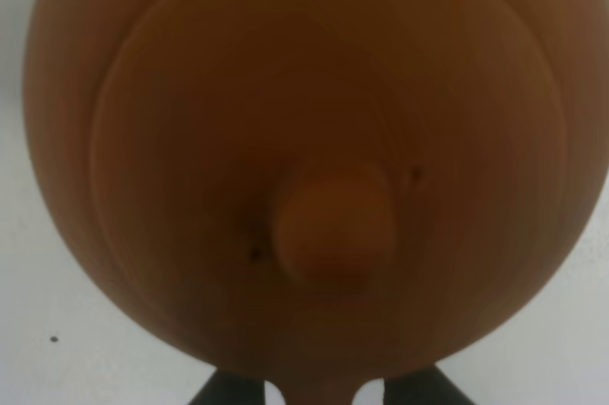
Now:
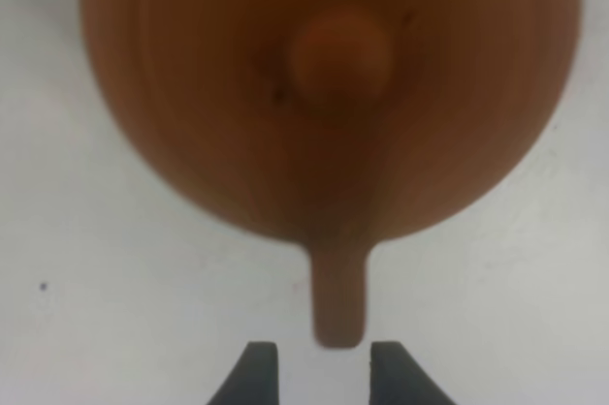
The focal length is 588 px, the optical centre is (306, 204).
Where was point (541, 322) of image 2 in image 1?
[606, 334]
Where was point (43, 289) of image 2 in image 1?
[52, 340]
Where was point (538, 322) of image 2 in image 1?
[602, 334]
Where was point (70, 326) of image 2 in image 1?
[88, 374]
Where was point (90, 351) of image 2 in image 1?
[113, 397]
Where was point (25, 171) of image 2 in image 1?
[11, 223]
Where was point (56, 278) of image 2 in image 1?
[65, 328]
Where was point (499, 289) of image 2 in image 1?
[553, 302]
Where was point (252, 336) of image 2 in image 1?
hidden
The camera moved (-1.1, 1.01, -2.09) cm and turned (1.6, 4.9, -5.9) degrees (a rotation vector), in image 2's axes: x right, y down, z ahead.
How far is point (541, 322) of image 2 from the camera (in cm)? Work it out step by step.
Match in image 1: (606, 334)
Lens distortion: small
With the camera's turn undone = (606, 334) rotated by (-1.6, -4.9, 5.9) degrees = (532, 373)
Shift in y = 373 - 322 = 51 px
Pixels from centre = 373 - 204 = 169 px
Depth = (focal length * move down - pixels from centre * move ahead) / shift = (588 * 1.01 - 169 * (-2.09)) / 51 = (593.88 - (-353.21)) / 51 = 947.09 / 51 = 18.6 cm
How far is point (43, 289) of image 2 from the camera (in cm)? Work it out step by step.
Match in image 1: (52, 340)
Lens distortion: small
With the camera's turn undone = (52, 340) rotated by (-1.6, -4.9, 5.9) degrees = (-26, 333)
Shift in x = -26 - 43 = -69 px
Pixels from centre = -26 - 306 = -332 px
Depth = (focal length * move right - pixels from centre * move ahead) / shift = (588 * (-1.1) - (-332) * (-2.09)) / (-69) = (-646.8 - 693.88) / (-69) = -1340.68 / (-69) = 19.4 cm
